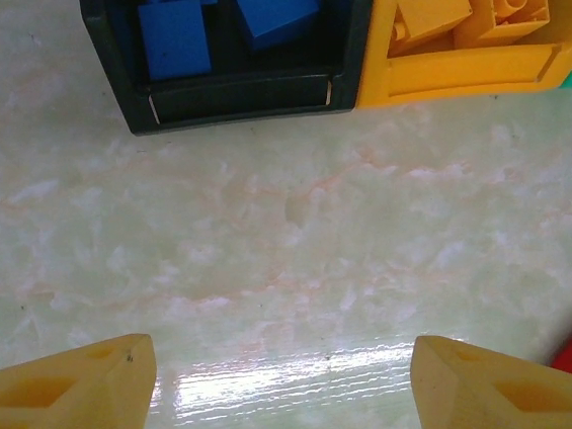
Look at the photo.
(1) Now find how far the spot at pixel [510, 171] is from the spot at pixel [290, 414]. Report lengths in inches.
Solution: approx. 8.3 in
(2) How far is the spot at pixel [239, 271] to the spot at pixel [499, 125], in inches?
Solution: approx. 7.5 in
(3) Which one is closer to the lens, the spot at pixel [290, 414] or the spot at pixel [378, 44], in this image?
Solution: the spot at pixel [378, 44]
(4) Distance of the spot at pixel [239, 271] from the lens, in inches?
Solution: approx. 9.6 in
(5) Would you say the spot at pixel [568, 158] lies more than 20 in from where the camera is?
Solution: no
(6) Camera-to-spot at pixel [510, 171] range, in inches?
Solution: approx. 10.2 in
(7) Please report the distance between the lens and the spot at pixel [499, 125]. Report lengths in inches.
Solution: approx. 10.1 in
